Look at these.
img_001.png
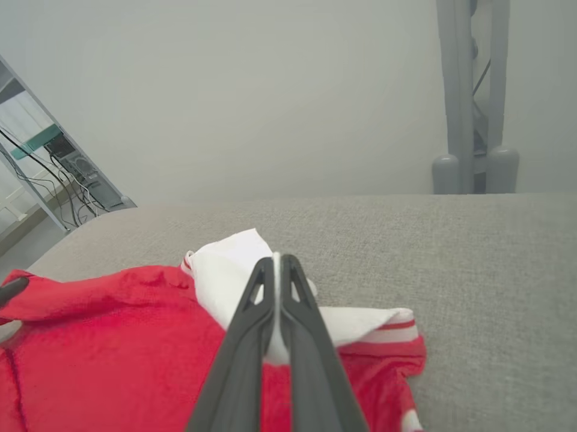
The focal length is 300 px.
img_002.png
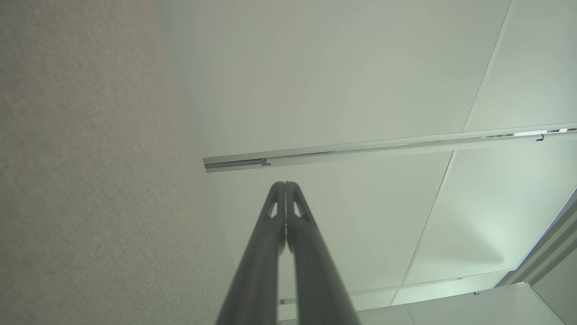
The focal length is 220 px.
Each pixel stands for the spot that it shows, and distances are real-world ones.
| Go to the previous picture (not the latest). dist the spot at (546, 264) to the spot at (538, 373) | 7.7 centimeters |
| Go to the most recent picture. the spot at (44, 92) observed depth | 13.7 centimeters |
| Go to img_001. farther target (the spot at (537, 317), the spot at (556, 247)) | The spot at (556, 247) |
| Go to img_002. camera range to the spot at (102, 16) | 19.4 centimeters |
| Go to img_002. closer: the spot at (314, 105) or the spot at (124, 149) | The spot at (124, 149) |
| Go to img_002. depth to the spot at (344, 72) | 44.5 centimeters |
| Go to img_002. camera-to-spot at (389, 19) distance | 40.4 centimeters |
